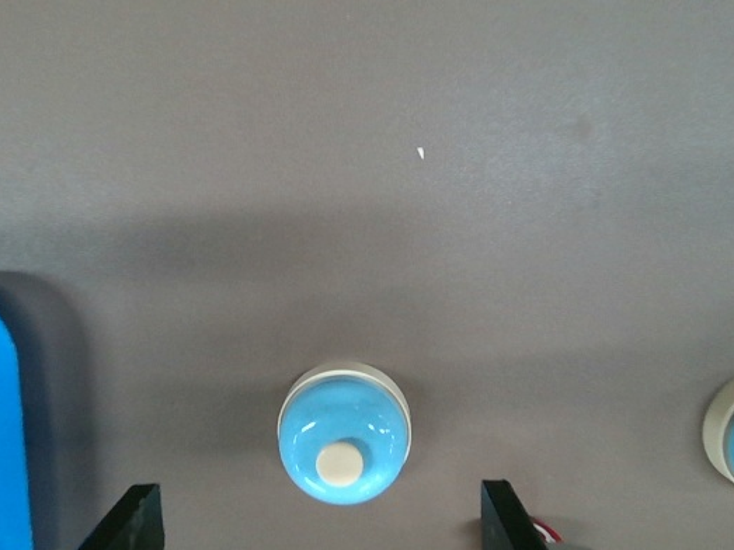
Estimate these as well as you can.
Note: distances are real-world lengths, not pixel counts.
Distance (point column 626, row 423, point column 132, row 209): 25.8 cm
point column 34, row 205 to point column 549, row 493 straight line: 28.8 cm
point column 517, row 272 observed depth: 25.3 cm
